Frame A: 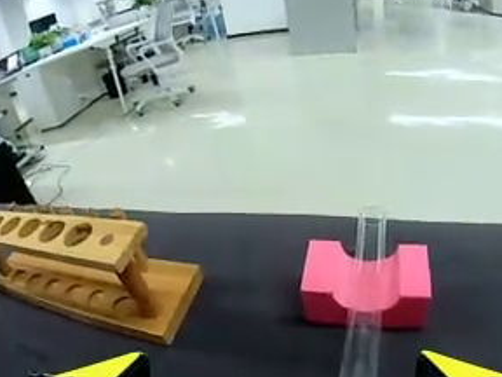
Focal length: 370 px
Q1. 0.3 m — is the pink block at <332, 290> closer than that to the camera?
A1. yep

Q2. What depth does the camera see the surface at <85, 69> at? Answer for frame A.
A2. Looks like 3.6 m.

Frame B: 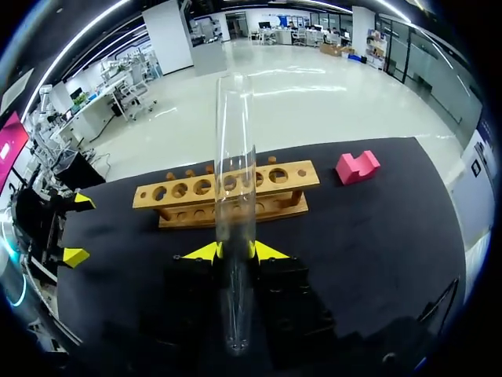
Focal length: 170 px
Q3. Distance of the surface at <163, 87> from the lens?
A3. That's 3.1 m.

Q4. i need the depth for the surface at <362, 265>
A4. 0.2 m.

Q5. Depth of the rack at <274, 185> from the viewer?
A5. Maybe 0.2 m.

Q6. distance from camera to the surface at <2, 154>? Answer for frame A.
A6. Looks like 1.7 m.

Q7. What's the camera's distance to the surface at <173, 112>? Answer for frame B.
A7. Close to 2.1 m.

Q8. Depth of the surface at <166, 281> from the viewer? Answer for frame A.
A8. Roughly 0.3 m.

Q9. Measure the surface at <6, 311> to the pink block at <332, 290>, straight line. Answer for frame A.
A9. Roughly 0.3 m in a straight line.

